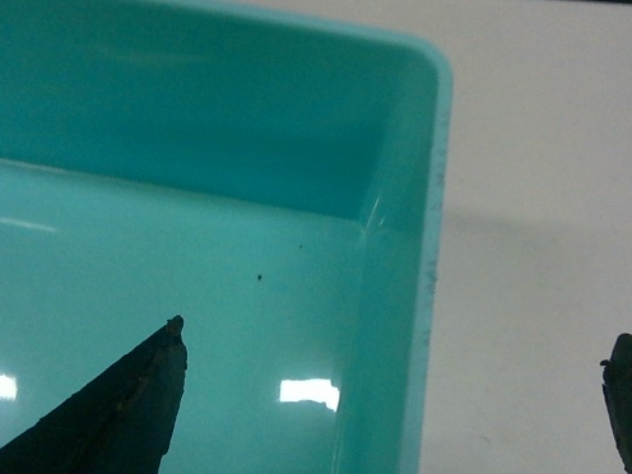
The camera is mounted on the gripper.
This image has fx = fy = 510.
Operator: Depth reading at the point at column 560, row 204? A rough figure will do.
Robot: 219 mm.
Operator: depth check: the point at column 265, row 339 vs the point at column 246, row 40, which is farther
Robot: the point at column 265, row 339
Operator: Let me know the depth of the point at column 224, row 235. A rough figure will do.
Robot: About 212 mm from the camera.
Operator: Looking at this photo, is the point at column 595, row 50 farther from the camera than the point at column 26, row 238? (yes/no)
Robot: yes
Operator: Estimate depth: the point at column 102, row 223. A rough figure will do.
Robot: Maybe 213 mm.
